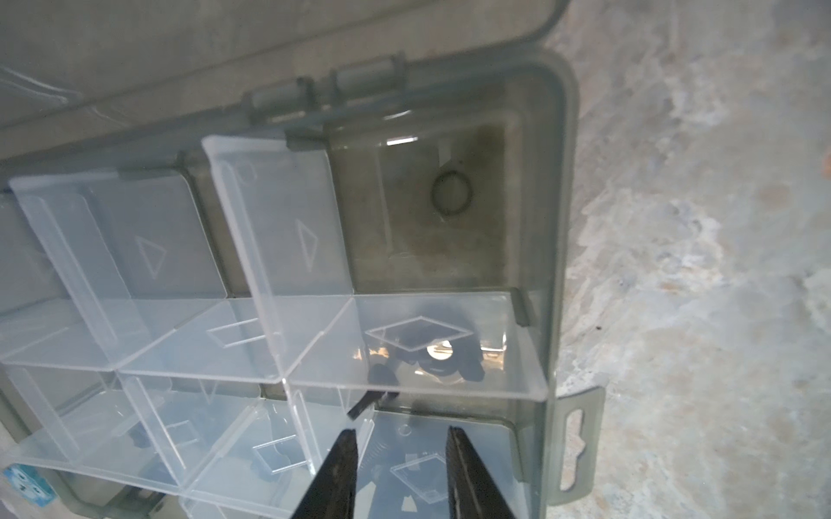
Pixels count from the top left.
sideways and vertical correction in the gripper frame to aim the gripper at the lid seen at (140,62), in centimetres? 12.4cm to the left, 11.0cm up.
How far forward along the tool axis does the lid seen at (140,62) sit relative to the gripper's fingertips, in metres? 0.097m.
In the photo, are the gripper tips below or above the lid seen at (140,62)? Below.
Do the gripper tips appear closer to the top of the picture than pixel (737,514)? Yes.
